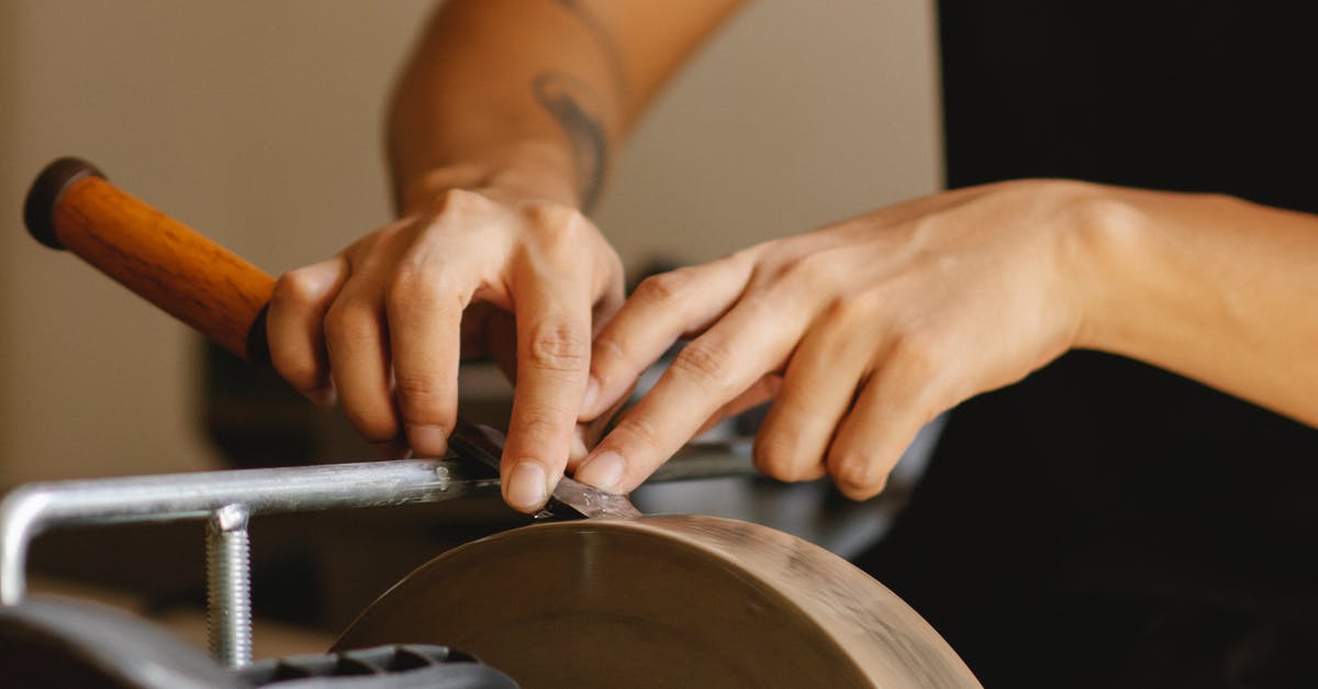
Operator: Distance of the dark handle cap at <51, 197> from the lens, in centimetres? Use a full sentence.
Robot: The camera is separated from the dark handle cap at <51, 197> by 59 centimetres.
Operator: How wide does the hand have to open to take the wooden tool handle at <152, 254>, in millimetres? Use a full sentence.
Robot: The breadth of the wooden tool handle at <152, 254> is about 26 millimetres.
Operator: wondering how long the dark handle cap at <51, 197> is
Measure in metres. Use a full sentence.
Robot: At its longest, the dark handle cap at <51, 197> measures roughly 0.03 metres.
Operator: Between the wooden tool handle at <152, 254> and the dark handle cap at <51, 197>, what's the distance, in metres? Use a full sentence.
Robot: The direct distance between the wooden tool handle at <152, 254> and the dark handle cap at <51, 197> works out to 0.05 metres.
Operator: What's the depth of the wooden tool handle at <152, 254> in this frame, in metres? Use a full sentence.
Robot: From where the picture was taken, the wooden tool handle at <152, 254> is about 0.57 metres away.
